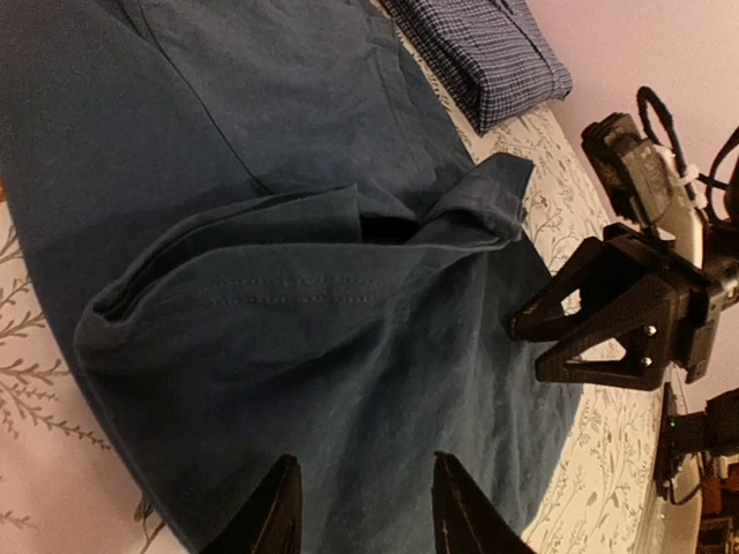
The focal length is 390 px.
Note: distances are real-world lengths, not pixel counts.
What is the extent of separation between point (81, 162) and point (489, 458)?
219 mm

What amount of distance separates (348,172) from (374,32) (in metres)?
0.140

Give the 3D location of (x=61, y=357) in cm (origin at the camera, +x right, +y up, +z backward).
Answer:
(-9.5, -2.7, -9.6)

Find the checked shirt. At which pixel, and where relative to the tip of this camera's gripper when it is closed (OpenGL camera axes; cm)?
[485,52], offset (10.3, 24.1, -20.0)

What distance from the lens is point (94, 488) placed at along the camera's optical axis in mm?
88

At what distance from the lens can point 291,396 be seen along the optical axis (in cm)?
12.7

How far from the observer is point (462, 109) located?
0.304m

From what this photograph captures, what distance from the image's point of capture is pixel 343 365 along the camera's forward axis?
14.1 cm

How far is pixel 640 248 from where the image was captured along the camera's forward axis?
18.6cm

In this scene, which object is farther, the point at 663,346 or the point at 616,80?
the point at 616,80

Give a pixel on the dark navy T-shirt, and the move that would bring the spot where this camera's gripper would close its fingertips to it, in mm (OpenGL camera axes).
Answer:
[289,346], offset (-26, 27, -35)

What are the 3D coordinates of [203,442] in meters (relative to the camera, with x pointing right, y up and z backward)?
(-0.050, -0.053, -0.107)

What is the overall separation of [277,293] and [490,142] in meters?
0.268

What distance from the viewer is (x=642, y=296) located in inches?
6.16

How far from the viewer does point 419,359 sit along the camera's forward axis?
0.543 ft

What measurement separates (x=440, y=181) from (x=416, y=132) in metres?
0.037

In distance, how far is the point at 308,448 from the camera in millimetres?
124

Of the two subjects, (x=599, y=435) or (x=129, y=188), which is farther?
(x=599, y=435)

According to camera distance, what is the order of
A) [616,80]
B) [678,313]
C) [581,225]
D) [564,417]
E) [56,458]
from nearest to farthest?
[56,458], [678,313], [564,417], [581,225], [616,80]
